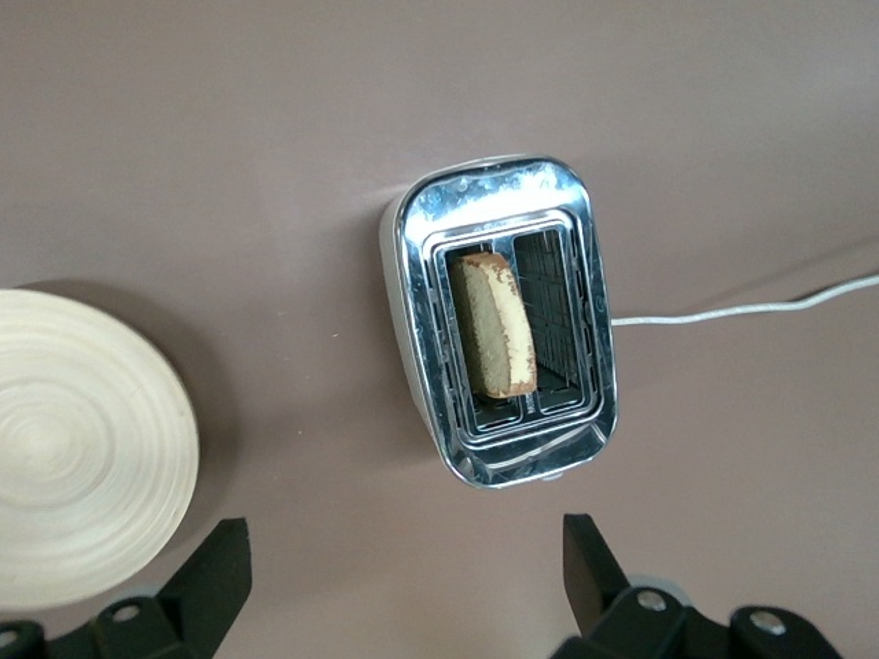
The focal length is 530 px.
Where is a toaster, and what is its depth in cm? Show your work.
Location: (514, 206)
Edge pixels: (472, 162), (533, 479)
Apparent span = √((533 - 472)² + (479 - 162)²) = 323 px
Actual span ≈ 24.7 cm
Distance = focal length × actual span / apparent span = 530 × 24.7 / 323 = 40.5 cm
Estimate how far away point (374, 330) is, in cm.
55.8
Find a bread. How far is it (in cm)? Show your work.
Location: (492, 321)
Edge pixels: (480, 253), (507, 396)
Apparent span = √((507 - 480)² + (396 - 253)²) = 146 px
Actual span ≈ 10.2 cm
Distance = focal length × actual span / apparent span = 530 × 10.2 / 146 = 37.0 cm
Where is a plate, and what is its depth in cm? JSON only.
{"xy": [99, 435], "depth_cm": 49.8}
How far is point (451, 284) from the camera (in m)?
0.425
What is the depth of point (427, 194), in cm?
37.0
